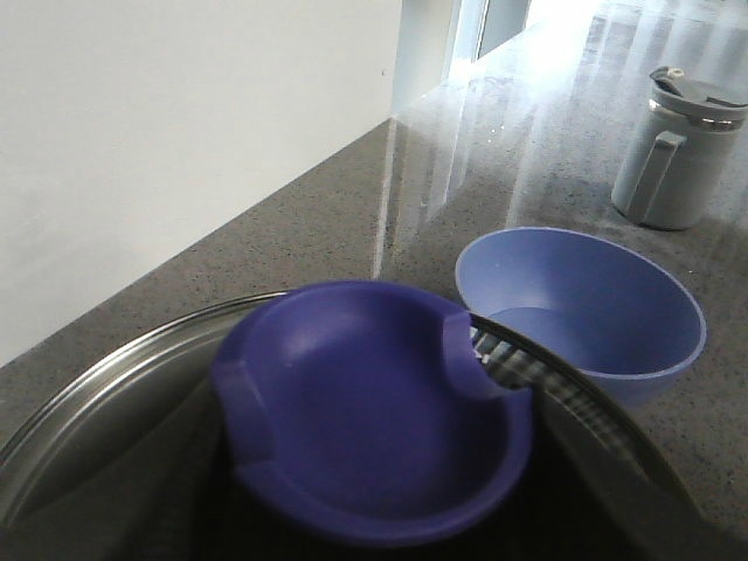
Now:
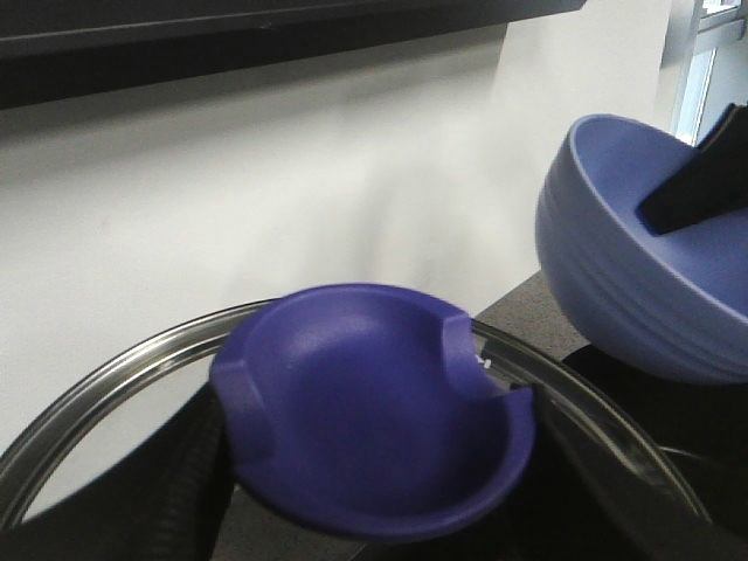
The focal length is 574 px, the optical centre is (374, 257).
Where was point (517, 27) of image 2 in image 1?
out of view
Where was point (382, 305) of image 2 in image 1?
moved
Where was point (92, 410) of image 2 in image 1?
moved
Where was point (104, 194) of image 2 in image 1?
out of view
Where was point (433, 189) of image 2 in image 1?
[5, 73]
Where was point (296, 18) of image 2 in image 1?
out of view
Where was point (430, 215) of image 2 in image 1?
[11, 118]
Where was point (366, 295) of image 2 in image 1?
moved
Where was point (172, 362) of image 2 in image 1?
moved
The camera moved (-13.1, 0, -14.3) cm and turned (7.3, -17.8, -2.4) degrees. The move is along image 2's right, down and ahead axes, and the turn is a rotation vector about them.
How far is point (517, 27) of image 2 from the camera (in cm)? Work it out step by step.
Same point in image 1: out of view, so can't triangulate
Estimated depth ≈ 49.9 cm
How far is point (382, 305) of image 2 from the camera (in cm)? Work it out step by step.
Same point in image 1: it moved, so can't triangulate
Estimated depth ≈ 11.9 cm
